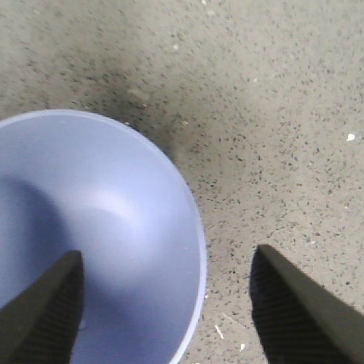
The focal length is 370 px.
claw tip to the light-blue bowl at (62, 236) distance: 14.5 cm
